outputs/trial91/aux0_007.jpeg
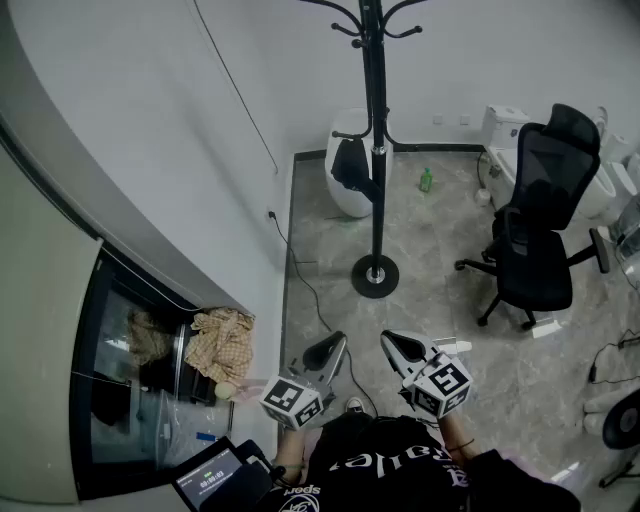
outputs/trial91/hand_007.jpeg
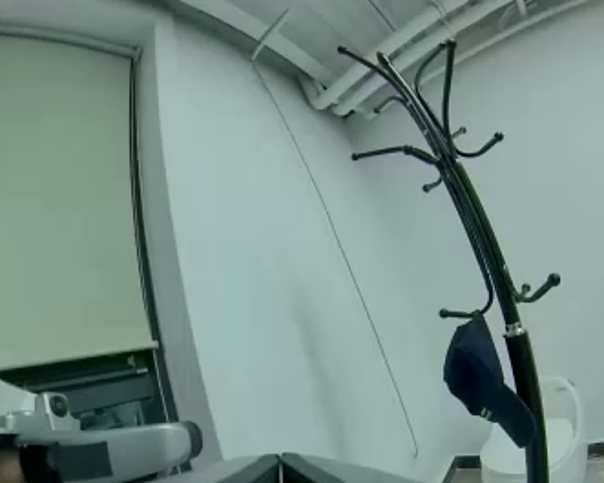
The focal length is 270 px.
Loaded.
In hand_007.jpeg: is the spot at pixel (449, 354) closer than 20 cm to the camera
no
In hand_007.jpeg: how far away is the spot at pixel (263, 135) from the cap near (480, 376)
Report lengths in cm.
around 122 cm
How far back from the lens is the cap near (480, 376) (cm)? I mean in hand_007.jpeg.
around 47 cm
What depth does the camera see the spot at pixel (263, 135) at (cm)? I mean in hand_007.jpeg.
around 127 cm
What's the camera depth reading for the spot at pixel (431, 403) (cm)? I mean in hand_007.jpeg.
around 138 cm
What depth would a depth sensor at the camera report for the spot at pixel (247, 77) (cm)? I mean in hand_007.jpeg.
around 147 cm
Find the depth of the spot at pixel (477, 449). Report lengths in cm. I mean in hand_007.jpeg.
around 128 cm
